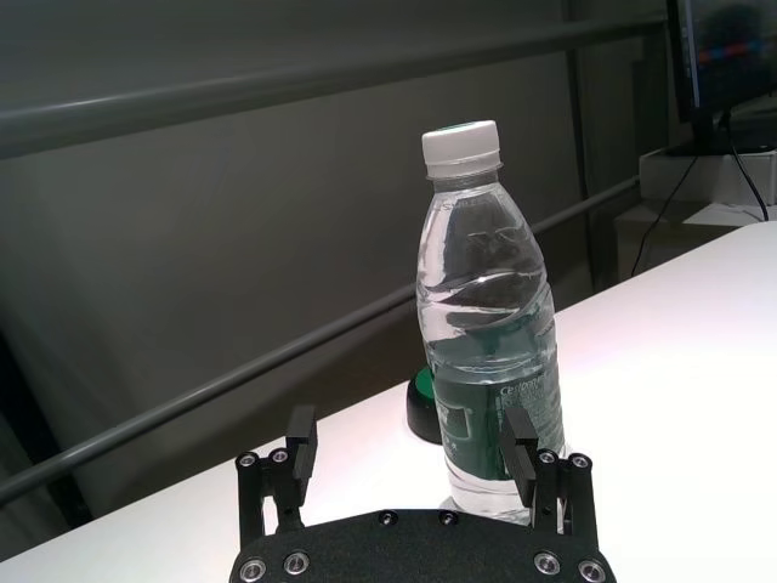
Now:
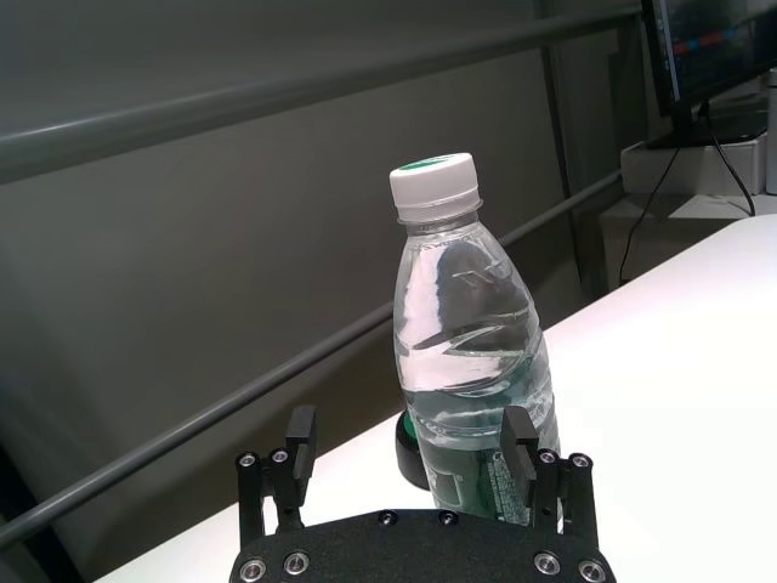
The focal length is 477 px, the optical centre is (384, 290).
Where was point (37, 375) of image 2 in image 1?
[69, 334]
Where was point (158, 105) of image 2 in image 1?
[202, 83]
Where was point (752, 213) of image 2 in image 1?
[765, 220]
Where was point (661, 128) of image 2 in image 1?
[680, 135]
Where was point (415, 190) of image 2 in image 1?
[444, 148]
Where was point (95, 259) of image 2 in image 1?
[129, 228]
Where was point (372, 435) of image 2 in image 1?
[381, 399]
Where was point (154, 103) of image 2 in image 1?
[199, 81]
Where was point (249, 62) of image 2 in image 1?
[284, 50]
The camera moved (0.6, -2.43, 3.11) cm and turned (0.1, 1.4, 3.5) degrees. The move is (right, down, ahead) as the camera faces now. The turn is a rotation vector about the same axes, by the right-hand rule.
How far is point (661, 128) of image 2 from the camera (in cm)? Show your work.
Same point in image 1: (680, 135)
Lens distortion: small
Without the rotation = (680, 135) rotated by (-0.1, -1.4, -3.5) degrees = (654, 121)
Disparity in x = 654 - 661 = -7 px, too small to triangulate
Estimated depth ≈ 110.8 cm
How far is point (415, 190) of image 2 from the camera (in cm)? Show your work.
Same point in image 1: (444, 148)
Lens distortion: small
Without the rotation = (444, 148) rotated by (-0.1, -1.4, -3.5) degrees = (423, 146)
Disparity in y = 146 - 190 = -44 px
Pixels from centre = 146 - 290 = -144 px
Depth = (focal length · move down - pixels from centre · move ahead) / disparity = (477 · (-2.43) - (-144) · 3.11) / (-44) = (-1159.11 - (-447.84)) / (-44) = -711.27 / (-44) = 16.2 cm
